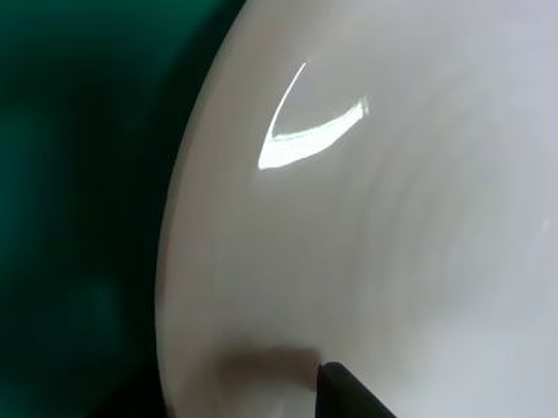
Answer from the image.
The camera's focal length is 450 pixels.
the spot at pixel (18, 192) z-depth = 82mm
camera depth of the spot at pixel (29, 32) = 78mm
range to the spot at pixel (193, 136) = 77mm
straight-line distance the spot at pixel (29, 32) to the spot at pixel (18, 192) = 30mm
